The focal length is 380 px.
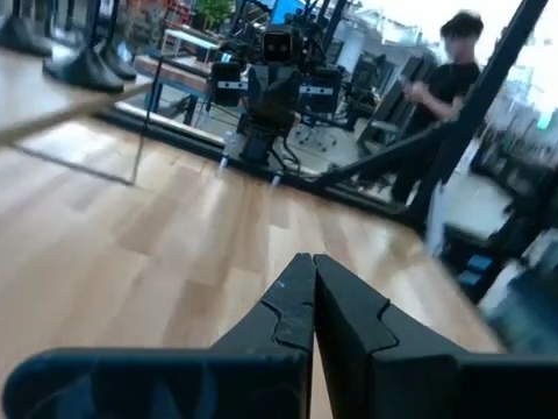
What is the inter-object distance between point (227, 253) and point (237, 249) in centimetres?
2.1

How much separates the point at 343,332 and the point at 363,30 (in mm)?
3877

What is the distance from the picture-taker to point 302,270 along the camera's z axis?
0.303 ft

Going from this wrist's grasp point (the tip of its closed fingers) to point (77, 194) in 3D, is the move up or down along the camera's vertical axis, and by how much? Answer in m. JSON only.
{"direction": "up", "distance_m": 0.038}

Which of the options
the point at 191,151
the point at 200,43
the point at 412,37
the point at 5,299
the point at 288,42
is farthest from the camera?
the point at 412,37

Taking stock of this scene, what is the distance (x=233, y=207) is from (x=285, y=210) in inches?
4.38

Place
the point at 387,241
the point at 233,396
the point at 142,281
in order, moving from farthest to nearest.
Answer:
the point at 387,241, the point at 142,281, the point at 233,396

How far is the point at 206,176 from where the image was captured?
26.46 inches

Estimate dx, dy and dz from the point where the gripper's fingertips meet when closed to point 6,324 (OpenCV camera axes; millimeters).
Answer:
(-210, 64, 162)

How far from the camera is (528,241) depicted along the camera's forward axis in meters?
0.852

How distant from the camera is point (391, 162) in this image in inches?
31.03

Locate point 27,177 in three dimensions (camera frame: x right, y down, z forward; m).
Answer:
(-0.308, -0.039, 0.456)

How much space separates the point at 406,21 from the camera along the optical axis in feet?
11.180

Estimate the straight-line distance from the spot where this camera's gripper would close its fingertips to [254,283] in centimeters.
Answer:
32.8

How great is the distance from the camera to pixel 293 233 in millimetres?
588

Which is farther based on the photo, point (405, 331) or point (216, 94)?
point (216, 94)

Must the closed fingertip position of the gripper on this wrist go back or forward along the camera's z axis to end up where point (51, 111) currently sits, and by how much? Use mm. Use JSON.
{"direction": "forward", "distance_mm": 149}

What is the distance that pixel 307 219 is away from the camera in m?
0.659

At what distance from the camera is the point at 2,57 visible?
1.085 feet

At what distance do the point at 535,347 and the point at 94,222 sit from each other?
2558 millimetres

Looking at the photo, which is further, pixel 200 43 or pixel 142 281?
pixel 200 43

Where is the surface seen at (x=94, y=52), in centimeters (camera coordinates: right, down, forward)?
(-17.4, -14.7, 35.2)

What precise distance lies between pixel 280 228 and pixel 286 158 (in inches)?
9.69

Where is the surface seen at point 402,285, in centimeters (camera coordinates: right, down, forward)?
(18.3, 11.3, 55.7)

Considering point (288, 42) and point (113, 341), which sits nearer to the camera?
point (113, 341)

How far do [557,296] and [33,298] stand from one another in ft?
7.134

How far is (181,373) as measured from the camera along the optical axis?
0.113 ft
